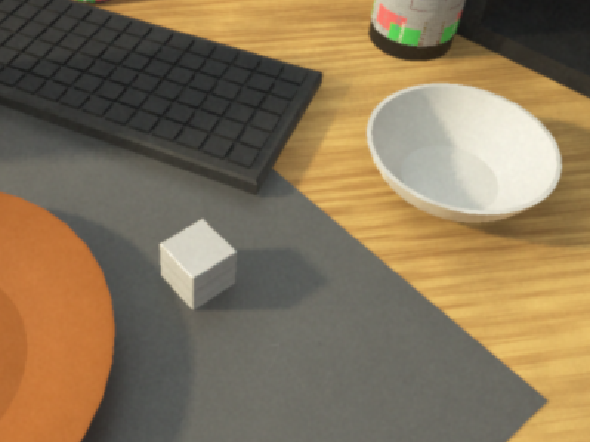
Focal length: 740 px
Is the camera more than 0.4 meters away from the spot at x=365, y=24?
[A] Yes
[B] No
[A] Yes

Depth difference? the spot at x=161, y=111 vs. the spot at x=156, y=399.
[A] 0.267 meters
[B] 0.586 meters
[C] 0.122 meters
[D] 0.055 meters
[C] 0.122 meters

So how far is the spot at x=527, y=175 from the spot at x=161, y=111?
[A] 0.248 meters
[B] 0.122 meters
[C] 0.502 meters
[A] 0.248 meters

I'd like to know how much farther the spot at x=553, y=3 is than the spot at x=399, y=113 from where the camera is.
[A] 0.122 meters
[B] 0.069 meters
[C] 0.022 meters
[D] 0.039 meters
[A] 0.122 meters

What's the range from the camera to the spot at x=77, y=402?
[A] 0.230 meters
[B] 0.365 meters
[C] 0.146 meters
[B] 0.365 meters

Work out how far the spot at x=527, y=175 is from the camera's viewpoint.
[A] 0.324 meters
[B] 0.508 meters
[B] 0.508 meters

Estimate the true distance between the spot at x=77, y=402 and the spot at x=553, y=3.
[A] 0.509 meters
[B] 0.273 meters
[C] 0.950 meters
[A] 0.509 meters

